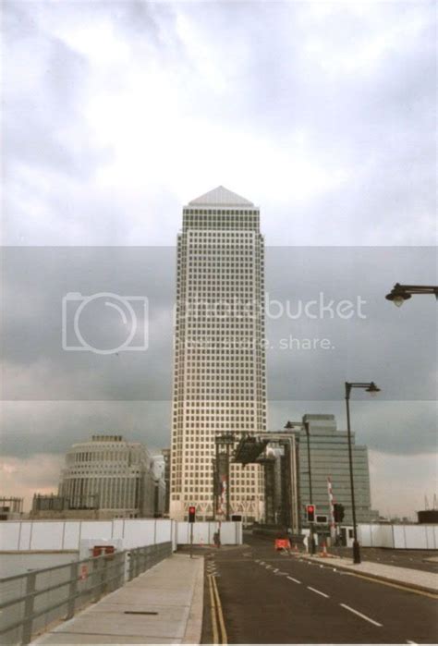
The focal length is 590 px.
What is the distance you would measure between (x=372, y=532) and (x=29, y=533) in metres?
35.6

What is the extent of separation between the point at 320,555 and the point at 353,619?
3245 centimetres

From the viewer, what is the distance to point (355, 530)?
112 ft

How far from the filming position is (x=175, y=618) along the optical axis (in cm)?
1321

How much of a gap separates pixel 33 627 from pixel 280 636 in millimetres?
4894

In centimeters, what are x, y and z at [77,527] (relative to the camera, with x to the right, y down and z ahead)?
(-1350, 1943, 5616)

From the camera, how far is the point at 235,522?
223 feet

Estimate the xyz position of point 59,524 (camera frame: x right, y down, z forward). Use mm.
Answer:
(-15161, 19160, 56125)

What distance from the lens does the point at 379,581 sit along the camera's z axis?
926 inches

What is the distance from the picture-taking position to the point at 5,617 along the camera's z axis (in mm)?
10891

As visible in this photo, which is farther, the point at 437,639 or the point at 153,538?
the point at 153,538

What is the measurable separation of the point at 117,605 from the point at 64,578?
9.01ft

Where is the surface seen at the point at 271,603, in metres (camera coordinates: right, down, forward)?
(1.54, 8.24, 17.38)

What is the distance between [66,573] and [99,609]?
1.78 m

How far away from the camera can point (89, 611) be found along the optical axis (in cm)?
1388

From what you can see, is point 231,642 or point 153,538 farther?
point 153,538

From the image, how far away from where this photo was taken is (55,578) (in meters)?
12.6

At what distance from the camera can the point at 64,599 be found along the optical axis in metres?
12.5

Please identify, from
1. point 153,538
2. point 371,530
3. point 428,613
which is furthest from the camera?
point 371,530

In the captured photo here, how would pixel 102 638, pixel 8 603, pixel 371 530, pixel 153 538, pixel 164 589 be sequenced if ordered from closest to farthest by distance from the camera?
pixel 8 603
pixel 102 638
pixel 164 589
pixel 153 538
pixel 371 530

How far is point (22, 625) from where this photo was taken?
9773 mm

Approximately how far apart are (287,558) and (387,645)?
3467cm
